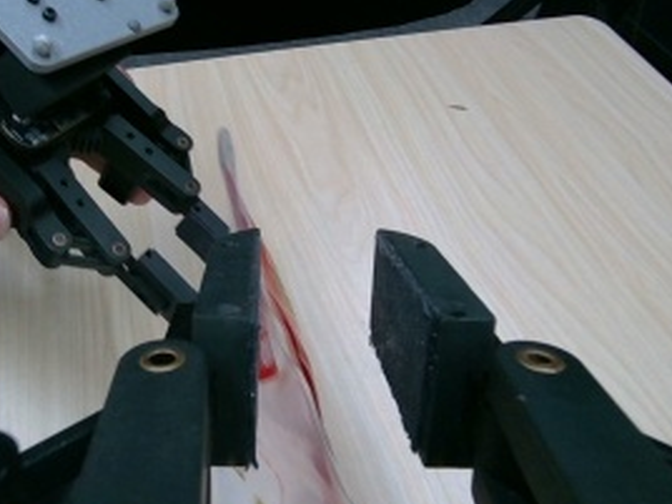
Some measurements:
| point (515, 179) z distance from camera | 43.9 cm |
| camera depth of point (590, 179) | 45.1 cm |
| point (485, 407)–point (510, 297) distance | 31.0 cm |
